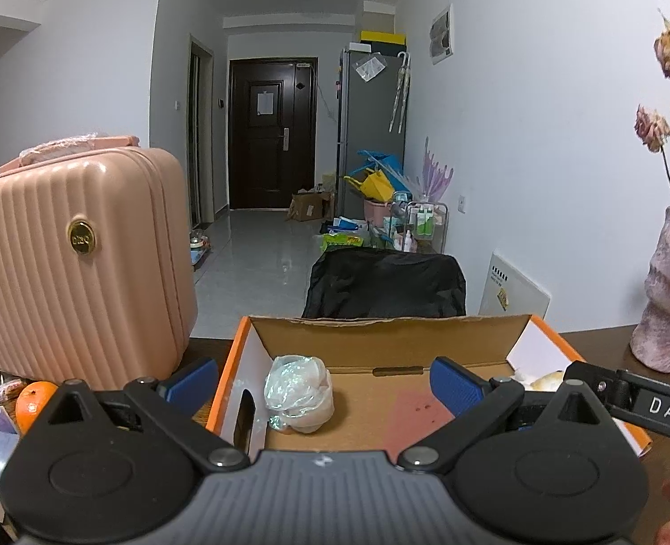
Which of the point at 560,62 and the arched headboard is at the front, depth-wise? There isn't an arched headboard in this view.
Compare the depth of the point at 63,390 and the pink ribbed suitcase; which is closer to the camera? The point at 63,390
